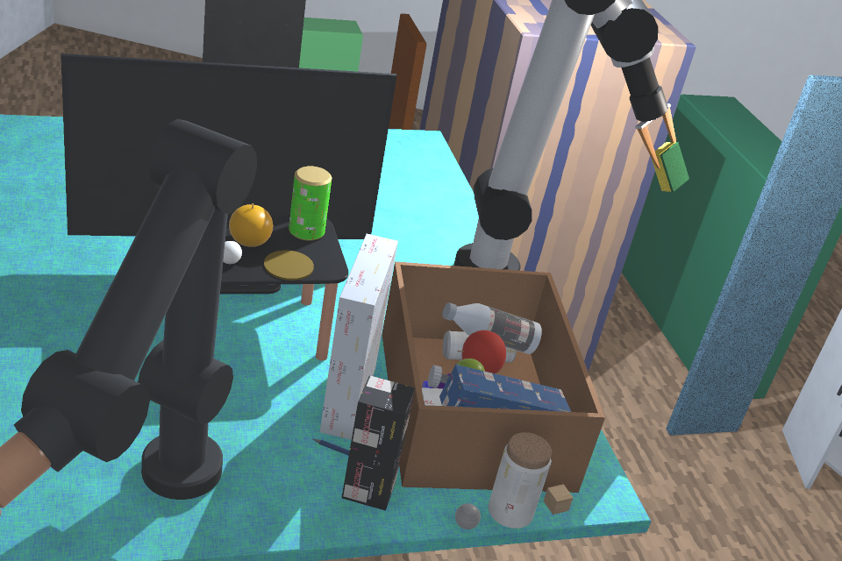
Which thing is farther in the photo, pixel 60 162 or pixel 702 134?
pixel 702 134

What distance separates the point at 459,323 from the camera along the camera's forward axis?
1.854 metres

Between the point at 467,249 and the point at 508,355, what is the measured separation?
35.8 cm

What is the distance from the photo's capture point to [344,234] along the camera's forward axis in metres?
2.075

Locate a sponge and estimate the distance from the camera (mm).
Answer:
(670,166), 2069 mm

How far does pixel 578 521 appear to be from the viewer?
1.653 meters

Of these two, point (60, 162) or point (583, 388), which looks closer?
point (583, 388)

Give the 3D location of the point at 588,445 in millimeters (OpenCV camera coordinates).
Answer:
(269, 266, 1646)

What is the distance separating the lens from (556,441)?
5.354ft

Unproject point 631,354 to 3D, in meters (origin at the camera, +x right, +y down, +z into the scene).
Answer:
(0.750, 0.264, 3.647)

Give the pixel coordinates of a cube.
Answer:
(558, 499)

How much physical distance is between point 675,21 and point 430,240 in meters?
2.772

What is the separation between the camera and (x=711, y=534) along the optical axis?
9.783ft

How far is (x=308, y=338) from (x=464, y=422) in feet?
1.494

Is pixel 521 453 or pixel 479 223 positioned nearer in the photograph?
pixel 521 453

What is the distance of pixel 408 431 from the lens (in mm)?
1632

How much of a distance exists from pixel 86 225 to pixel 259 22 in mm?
1928

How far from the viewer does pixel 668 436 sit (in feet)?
10.868

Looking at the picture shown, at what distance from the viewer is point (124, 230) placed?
195.6 centimetres
